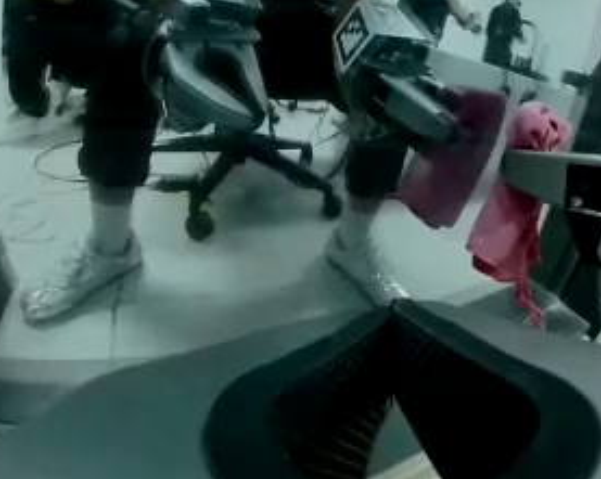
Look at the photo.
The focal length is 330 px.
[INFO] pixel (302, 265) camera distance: 78.9 centimetres
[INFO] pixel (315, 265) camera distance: 79.6 centimetres
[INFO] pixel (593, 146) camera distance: 36.4 centimetres
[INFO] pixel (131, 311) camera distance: 61.8 centimetres
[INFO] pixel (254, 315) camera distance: 65.8 centimetres
